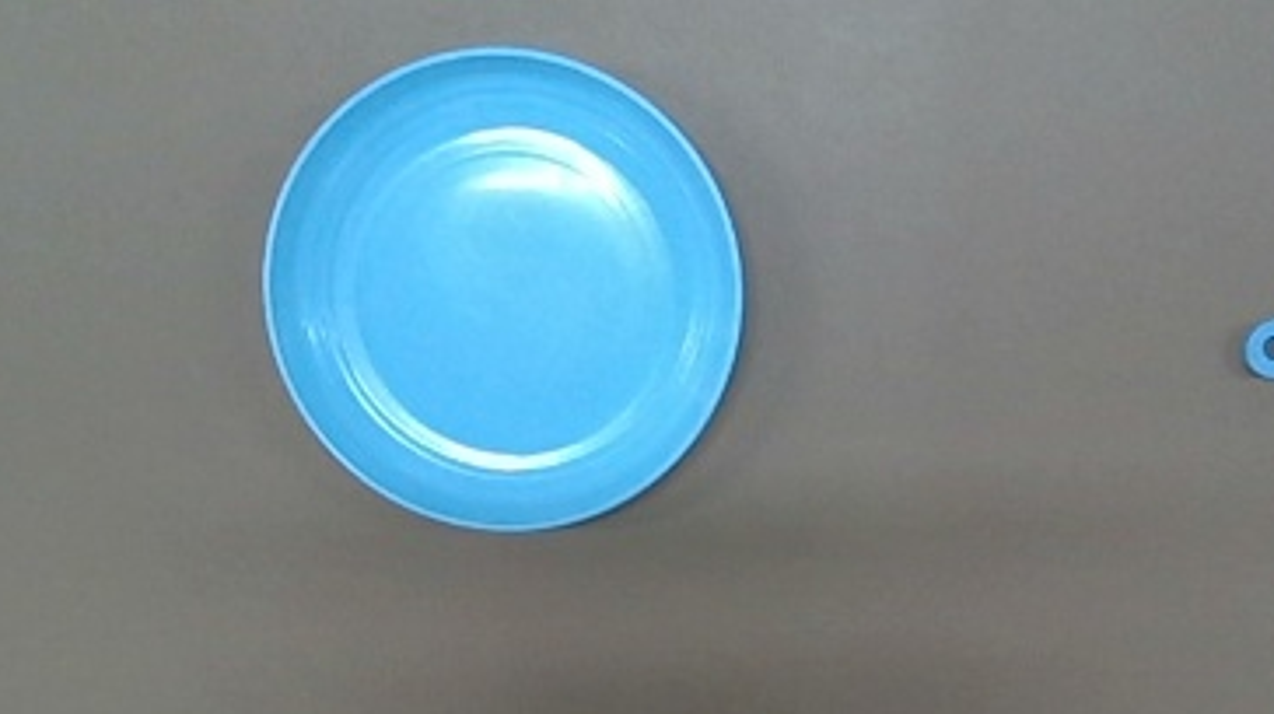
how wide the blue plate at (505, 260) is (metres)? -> 0.196 metres.
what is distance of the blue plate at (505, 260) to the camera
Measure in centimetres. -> 57.3 centimetres.
